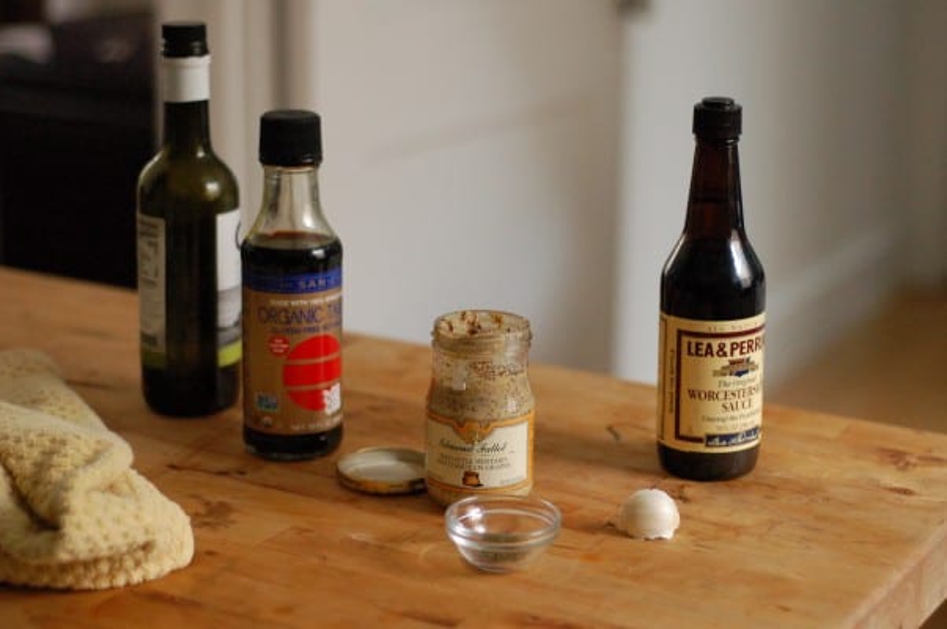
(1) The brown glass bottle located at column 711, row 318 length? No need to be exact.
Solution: 0.2 m
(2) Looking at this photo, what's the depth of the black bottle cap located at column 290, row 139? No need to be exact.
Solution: 1.3 m
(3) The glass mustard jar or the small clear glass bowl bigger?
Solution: The glass mustard jar
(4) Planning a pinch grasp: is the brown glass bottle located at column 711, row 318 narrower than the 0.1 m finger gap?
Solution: Yes
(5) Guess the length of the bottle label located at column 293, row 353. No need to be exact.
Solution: 0.1 m
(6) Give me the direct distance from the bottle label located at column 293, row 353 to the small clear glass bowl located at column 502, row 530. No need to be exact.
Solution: 0.2 m
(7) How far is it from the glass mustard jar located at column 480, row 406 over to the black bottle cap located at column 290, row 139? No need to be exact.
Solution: 0.2 m
